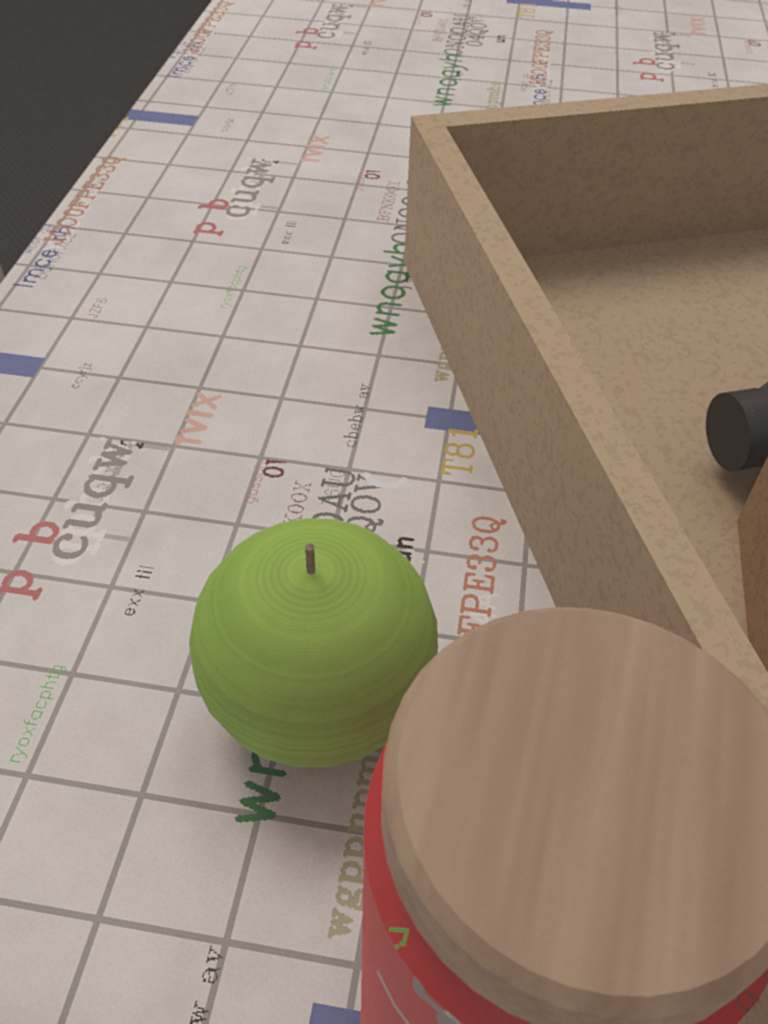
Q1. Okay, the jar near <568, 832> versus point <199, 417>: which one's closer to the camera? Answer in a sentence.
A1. It's the jar near <568, 832>.

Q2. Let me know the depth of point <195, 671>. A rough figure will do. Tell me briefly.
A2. Roughly 26 cm from the viewpoint.

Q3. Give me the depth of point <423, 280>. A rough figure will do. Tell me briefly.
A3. Looks like 43 cm.

